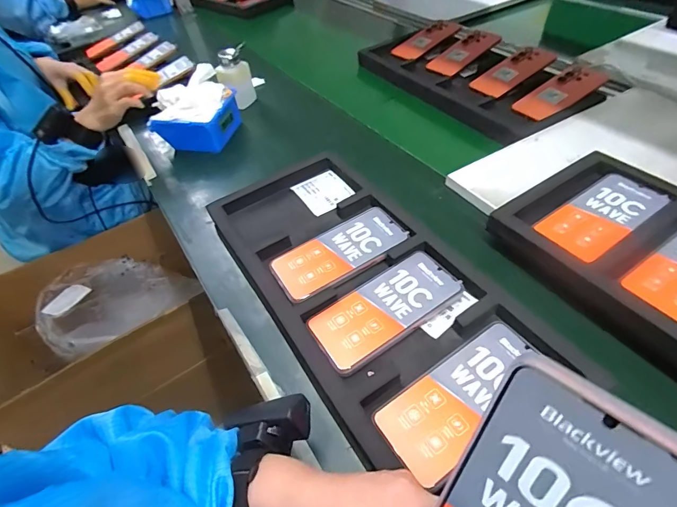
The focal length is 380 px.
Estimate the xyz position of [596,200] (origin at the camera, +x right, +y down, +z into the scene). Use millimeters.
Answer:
(324, -67, 481)

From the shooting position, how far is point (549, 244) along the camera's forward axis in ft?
1.448

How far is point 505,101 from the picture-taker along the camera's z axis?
2.451ft

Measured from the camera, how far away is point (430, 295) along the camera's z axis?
0.432m

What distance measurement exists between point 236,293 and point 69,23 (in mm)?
1323

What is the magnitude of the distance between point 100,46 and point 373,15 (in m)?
0.797

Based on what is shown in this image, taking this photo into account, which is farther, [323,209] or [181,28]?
[181,28]

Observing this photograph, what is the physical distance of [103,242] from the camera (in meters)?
0.939

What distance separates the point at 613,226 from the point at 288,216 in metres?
0.411

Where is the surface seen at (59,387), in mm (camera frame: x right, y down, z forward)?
(-504, 243, 693)

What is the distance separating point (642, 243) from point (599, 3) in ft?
3.484

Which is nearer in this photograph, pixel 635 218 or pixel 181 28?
pixel 635 218

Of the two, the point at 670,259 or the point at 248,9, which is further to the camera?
the point at 248,9

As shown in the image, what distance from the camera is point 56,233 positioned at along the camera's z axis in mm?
883

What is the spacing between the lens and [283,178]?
0.597 meters

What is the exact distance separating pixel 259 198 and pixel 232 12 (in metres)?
0.947

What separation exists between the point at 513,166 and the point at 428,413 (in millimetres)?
409

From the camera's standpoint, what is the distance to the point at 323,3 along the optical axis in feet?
4.256

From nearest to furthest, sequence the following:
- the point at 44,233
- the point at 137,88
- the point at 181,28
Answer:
the point at 137,88 < the point at 44,233 < the point at 181,28

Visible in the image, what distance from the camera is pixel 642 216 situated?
1.500 ft

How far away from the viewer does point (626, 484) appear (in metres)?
0.148

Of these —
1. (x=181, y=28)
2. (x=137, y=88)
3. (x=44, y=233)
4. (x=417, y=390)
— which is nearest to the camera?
(x=417, y=390)

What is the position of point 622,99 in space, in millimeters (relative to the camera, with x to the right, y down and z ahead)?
(501, -271, 678)
